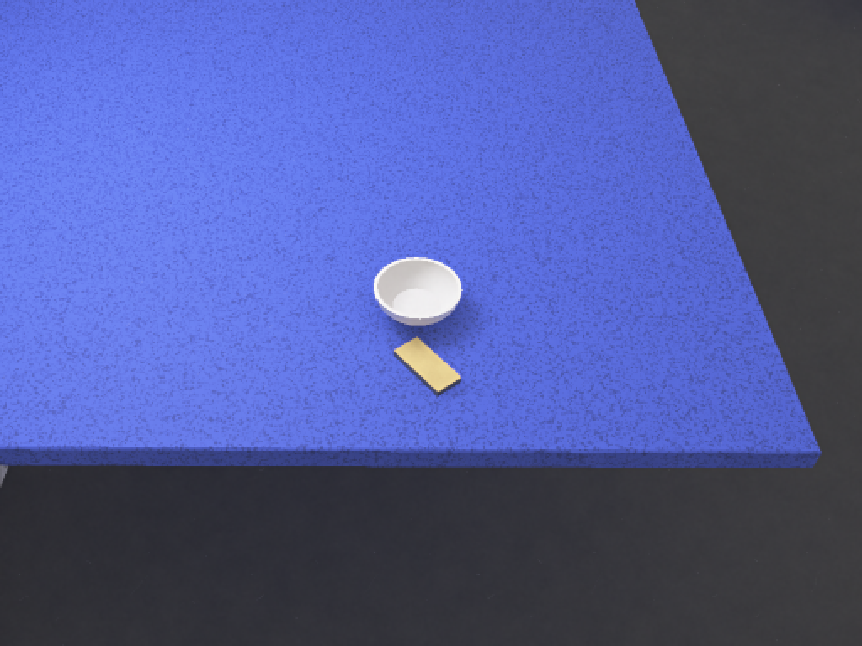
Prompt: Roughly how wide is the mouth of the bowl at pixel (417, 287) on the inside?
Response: approximately 91 millimeters

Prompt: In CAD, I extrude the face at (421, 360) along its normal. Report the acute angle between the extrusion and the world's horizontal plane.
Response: approximately 89°

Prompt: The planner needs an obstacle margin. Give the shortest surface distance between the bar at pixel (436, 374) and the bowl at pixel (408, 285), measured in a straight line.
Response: approximately 13 millimeters

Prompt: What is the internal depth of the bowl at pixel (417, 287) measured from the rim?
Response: approximately 29 millimeters

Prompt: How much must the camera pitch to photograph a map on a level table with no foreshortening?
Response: approximately 44°

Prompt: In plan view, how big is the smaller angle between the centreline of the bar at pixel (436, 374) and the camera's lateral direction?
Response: approximately 50°

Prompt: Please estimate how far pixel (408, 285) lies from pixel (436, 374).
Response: approximately 140 millimeters

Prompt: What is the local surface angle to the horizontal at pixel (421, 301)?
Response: approximately 0°

